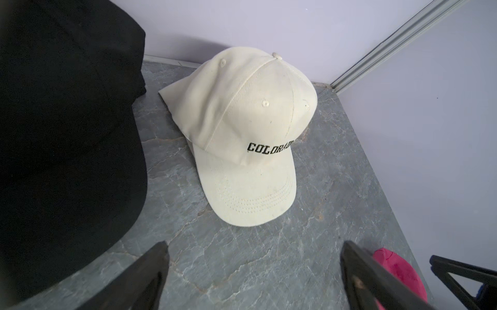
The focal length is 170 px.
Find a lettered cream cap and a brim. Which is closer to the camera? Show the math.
Lettered cream cap: at (242, 107), depth ≈ 19.4 cm
Brim: at (249, 193), depth ≈ 25.1 cm
Depths: 19.4 < 25.1
Closer: lettered cream cap
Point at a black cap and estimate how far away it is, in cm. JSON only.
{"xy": [73, 169], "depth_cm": 14.8}
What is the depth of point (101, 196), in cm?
15.6
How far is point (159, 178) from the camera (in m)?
0.216
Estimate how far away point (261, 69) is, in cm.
19.5
